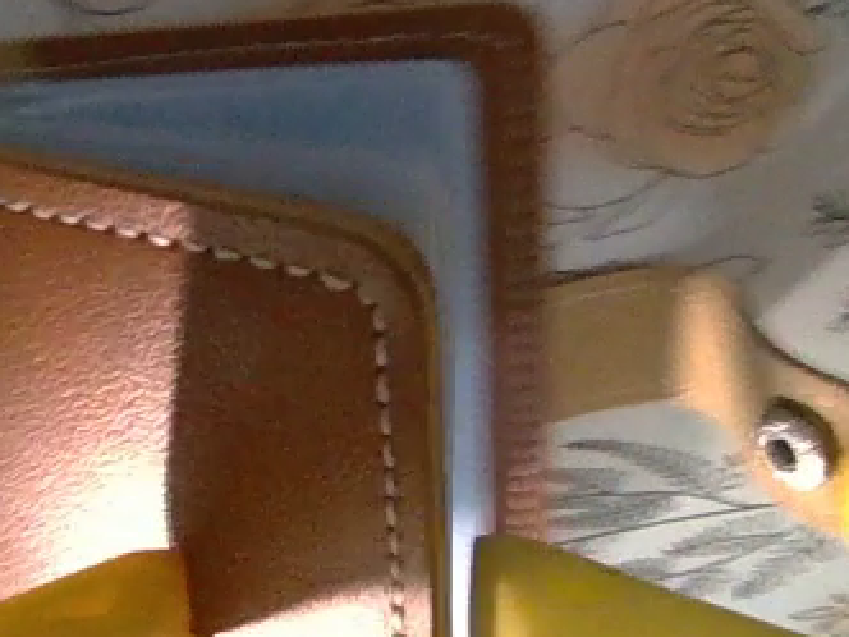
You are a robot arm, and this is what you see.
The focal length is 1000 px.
fingertip offset to the card holder at (203,282) = 11 millimeters to the left, then 32 millimeters up, then 3 millimeters forward
